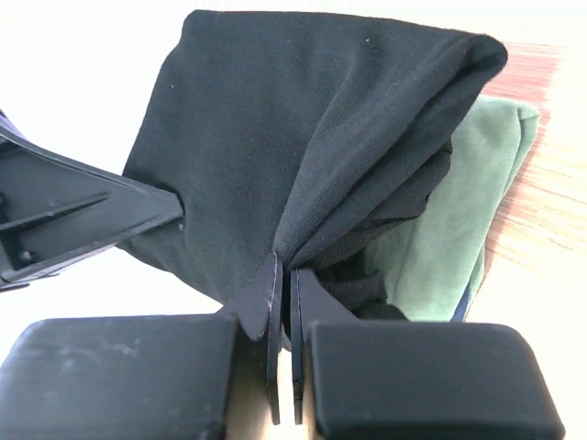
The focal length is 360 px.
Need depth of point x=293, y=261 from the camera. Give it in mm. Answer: Its depth is about 123 mm.
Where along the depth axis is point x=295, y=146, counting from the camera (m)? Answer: Maybe 0.168 m.
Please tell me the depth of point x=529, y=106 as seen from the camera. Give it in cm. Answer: That's 17.3 cm.
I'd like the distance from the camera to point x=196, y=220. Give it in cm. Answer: Roughly 18.5 cm.
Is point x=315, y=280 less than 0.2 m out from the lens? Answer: yes
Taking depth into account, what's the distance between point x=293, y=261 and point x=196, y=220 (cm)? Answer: Just about 8.1 cm.
